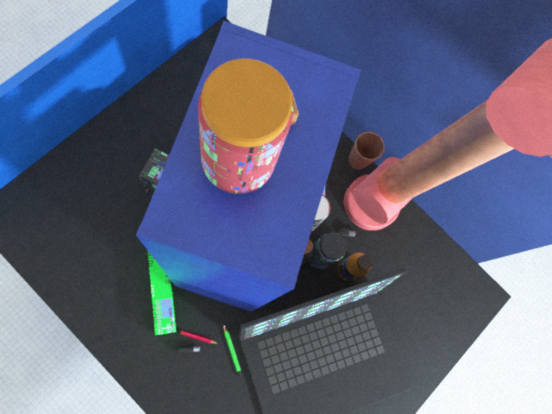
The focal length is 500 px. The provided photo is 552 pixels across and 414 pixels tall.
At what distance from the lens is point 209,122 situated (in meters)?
0.407

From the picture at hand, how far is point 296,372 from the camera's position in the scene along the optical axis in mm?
1074

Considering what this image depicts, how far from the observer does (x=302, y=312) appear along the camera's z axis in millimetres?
977

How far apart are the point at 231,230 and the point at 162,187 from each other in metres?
0.088

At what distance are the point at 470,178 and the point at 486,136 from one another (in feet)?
2.336

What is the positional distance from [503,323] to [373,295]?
98.1 cm

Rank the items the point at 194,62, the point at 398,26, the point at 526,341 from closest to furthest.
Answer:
1. the point at 398,26
2. the point at 194,62
3. the point at 526,341

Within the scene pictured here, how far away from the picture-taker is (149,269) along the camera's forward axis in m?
1.064

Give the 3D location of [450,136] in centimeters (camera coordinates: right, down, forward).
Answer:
(26.2, -10.6, 75.1)

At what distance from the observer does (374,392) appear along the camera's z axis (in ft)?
3.559

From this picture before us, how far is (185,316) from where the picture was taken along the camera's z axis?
3.563ft

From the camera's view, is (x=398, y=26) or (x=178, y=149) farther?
(x=398, y=26)

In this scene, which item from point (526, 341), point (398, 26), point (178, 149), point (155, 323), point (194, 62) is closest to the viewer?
point (178, 149)

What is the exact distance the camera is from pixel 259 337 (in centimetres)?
108.2

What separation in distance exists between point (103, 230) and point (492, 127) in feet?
2.712

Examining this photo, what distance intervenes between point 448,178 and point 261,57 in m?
0.407

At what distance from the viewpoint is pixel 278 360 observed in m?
1.075

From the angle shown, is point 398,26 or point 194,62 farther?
point 194,62

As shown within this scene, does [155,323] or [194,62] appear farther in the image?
[194,62]

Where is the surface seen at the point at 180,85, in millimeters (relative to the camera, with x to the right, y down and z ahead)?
(-232, -295, 1215)

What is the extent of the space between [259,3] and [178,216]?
174.5 centimetres

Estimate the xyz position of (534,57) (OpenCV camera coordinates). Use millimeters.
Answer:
(304, -176, 587)

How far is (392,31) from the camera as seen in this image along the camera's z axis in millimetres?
1165
